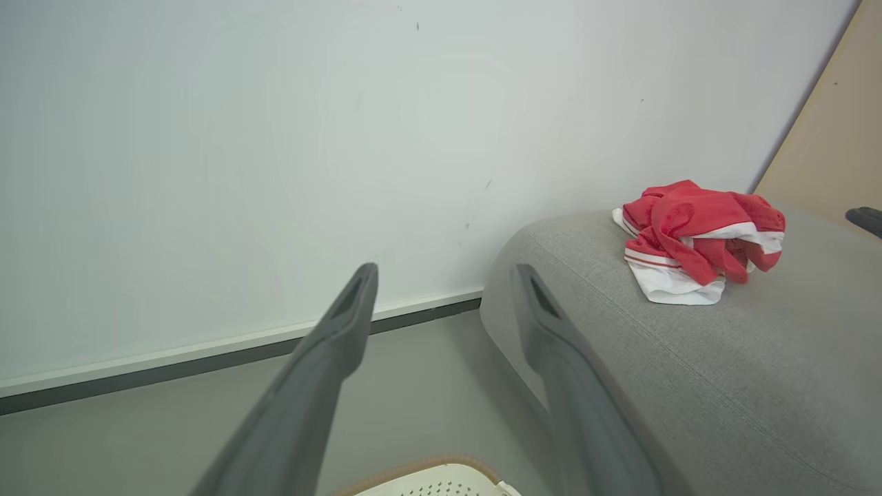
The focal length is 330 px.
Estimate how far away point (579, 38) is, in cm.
58.0
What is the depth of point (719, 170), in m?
1.05
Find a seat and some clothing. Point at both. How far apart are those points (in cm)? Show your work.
Seat: at (724, 372), depth: about 35.4 cm
Clothing: at (696, 238), depth: about 42.5 cm
Gap across the image: about 15.5 cm
Depth gap = 42.5 - 35.4 = 7.1 cm
Straight-line distance = sqrt(gap across the image^2 + depth gap^2) = sqrt(15.5^2 + 7.1^2) = 17.0 cm
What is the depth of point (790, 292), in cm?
44.8
